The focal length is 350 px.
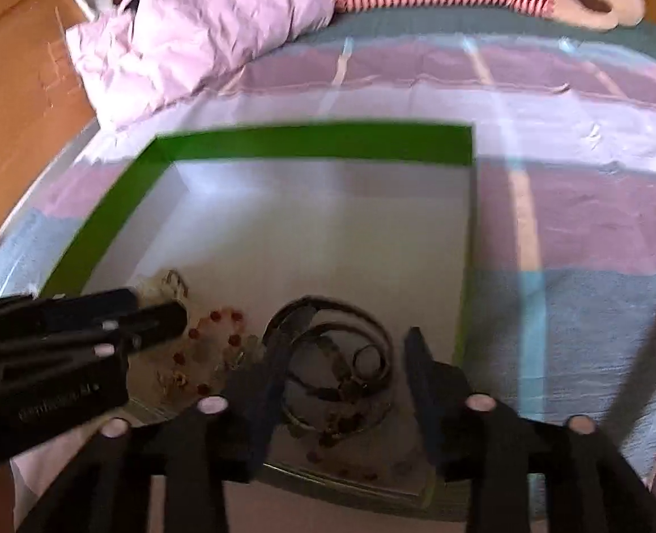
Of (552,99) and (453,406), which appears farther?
(552,99)

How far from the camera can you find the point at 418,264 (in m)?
0.225

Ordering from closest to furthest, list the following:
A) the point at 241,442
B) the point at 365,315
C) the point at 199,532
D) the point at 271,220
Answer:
the point at 199,532
the point at 241,442
the point at 365,315
the point at 271,220

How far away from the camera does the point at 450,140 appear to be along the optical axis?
20.4cm

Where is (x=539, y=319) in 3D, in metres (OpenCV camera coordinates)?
(0.126, 0.034, 0.180)

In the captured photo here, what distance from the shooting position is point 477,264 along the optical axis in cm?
21.5

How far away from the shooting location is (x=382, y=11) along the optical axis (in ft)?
2.163

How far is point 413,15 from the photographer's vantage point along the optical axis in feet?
1.972

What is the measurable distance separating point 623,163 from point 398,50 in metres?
0.380

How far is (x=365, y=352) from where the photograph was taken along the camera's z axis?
0.589 ft

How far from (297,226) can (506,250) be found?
0.513ft

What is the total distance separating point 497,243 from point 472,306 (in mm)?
54

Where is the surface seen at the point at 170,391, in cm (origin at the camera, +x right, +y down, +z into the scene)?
(-10.1, 8.1, 19.7)

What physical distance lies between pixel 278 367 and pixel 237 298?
0.149m

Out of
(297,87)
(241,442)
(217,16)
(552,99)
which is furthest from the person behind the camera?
(217,16)

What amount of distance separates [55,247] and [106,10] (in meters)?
0.564

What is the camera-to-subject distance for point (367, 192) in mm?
262

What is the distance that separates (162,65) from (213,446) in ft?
2.071

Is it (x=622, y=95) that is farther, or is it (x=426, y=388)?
(x=622, y=95)

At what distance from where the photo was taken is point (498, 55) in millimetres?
402

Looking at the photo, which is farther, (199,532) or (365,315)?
(365,315)

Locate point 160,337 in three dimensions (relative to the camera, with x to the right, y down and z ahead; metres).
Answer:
(-0.076, 0.033, 0.143)

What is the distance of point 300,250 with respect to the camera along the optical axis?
25.5cm
